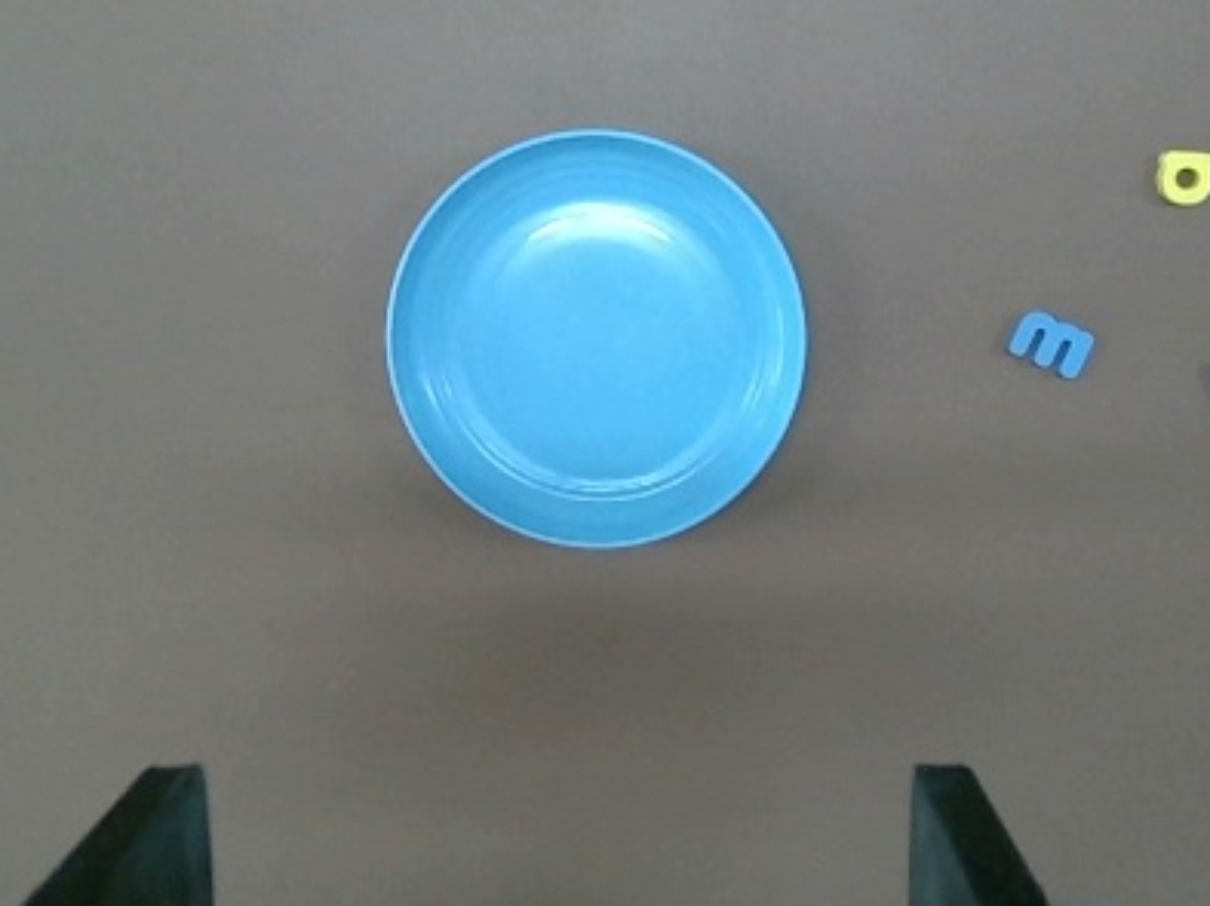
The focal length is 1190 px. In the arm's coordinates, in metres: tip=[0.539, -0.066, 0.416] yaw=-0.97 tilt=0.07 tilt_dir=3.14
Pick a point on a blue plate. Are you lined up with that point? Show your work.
Blue plate: at (600, 320)
Spot straight below the gripper: (652, 345)
Gap right in the image ≈ -0.024 m
Gap up in the image ≈ 0.013 m
Image right, in the arm's axes = (cos(yaw), sin(yaw)) = (cos(-0.97), sin(-0.97)) = (0.565, -0.825)
Image up, in the arm's axes = (-sin(yaw), cos(yaw)) = (0.825, 0.565)
Move = gap right * image right + gap up * image up = -0.024 * (0.565, -0.825) + 0.013 * (0.825, 0.565) = (-0.003, 0.027) m
New position = tip + move = (0.539, -0.066) + (-0.003, 0.027) = (0.536, -0.039) m
Length of the move = sqrt((-0.003)^2 + 0.027^2) = 0.027 m
Lined up (within 0.02 m)? 0.027 >= 0.02, so no
